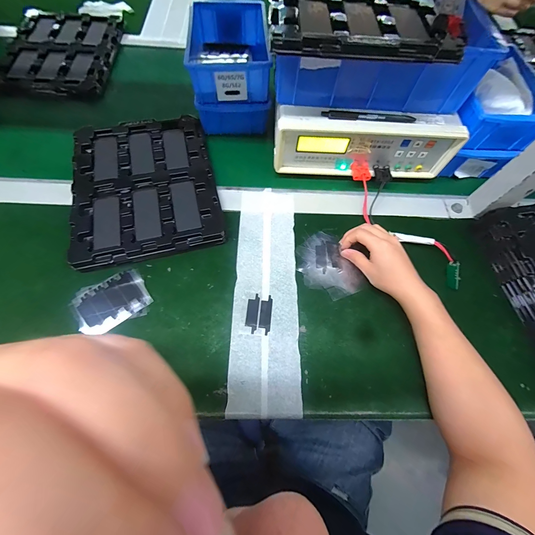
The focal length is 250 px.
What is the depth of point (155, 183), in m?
0.407
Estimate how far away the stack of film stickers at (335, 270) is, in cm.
38.8
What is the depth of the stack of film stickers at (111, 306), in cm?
35.4
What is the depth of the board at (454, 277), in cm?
37.5
